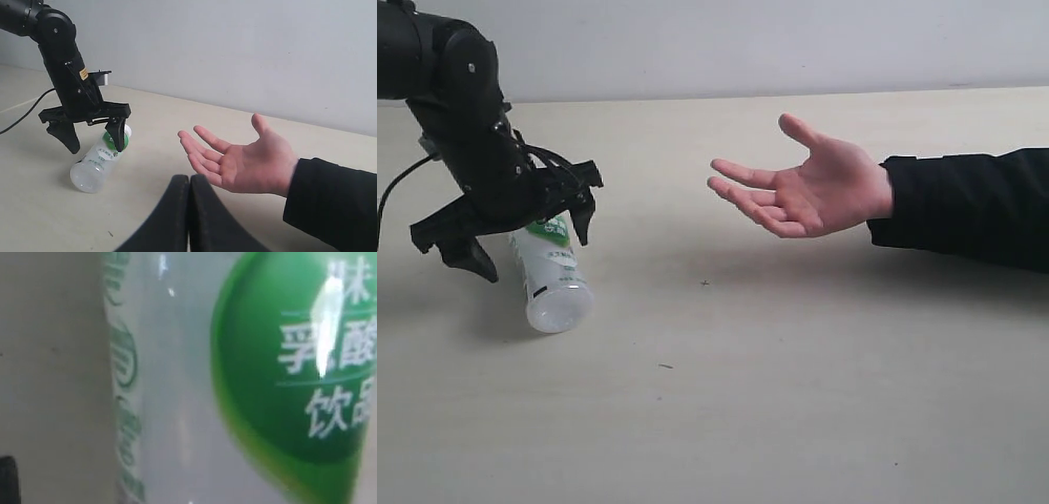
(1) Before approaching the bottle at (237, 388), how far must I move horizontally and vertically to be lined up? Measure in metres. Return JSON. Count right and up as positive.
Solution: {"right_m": 0.001, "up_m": 0.028}
